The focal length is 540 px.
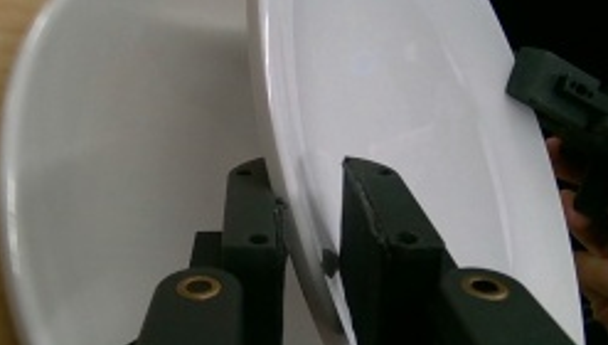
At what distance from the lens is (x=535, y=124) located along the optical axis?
251 mm

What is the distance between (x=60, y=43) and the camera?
0.420 feet

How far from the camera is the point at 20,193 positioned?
0.356 feet

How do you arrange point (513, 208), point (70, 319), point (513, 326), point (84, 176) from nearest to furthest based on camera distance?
point (513, 326), point (70, 319), point (84, 176), point (513, 208)

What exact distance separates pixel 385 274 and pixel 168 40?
0.124 m

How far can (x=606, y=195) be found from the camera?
264mm

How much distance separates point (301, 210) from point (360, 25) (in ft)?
0.340

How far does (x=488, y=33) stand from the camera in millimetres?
242

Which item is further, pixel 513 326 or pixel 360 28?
pixel 360 28

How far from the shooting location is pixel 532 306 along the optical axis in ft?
0.222

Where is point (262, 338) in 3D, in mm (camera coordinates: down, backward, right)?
(25, -79, -6)

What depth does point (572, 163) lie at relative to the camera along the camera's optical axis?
0.279m

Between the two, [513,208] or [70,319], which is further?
[513,208]

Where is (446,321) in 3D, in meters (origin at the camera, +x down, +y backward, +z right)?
(0.019, -0.069, 0.018)

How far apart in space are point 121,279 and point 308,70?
75 millimetres

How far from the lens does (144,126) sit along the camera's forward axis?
6.26 inches

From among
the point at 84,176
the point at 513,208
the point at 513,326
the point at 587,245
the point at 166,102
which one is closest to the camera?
the point at 513,326

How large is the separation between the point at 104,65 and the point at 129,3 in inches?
0.87

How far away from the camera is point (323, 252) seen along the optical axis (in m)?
0.098

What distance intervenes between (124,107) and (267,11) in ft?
0.238

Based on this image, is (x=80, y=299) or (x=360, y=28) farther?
(x=360, y=28)

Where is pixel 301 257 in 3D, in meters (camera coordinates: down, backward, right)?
(0.015, -0.095, -0.001)

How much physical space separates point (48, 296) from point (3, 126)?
3.9 cm
